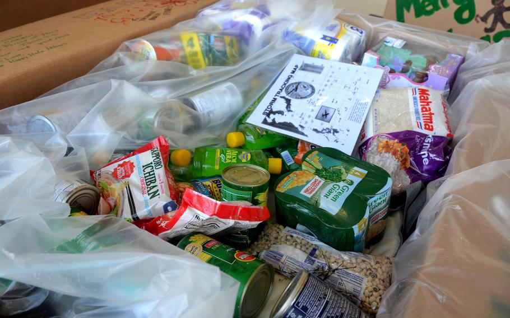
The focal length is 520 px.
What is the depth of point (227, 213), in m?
0.687
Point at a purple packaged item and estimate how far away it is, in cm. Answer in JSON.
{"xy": [407, 135], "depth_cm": 85.6}
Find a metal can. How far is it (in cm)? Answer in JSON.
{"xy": [245, 191], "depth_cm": 72.3}
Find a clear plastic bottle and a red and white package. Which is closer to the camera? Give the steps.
Clear plastic bottle: pixel (230, 158), depth ≈ 85.9 cm
Red and white package: pixel (205, 217), depth ≈ 68.5 cm
Depths: 68.5 < 85.9
Answer: red and white package
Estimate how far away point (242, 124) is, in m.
0.972
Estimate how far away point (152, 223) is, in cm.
71.5
